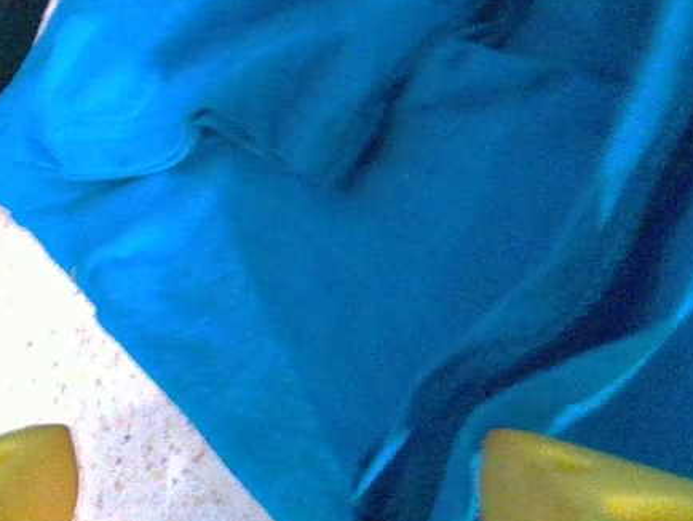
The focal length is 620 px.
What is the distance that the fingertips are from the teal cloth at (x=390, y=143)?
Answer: The Euclidean distance from the gripper fingertips to the teal cloth is 8.4 cm.
